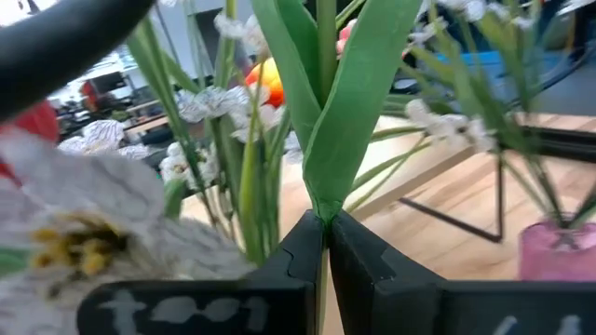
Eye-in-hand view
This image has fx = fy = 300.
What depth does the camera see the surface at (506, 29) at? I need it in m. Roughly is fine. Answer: 0.24 metres
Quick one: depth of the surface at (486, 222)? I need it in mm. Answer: 407 millimetres
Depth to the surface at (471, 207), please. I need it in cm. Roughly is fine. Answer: 44 centimetres
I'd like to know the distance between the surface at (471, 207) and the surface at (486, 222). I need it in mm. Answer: 40 millimetres
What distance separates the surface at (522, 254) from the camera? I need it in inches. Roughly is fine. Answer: 11 inches
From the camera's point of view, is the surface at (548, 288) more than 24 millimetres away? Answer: Yes
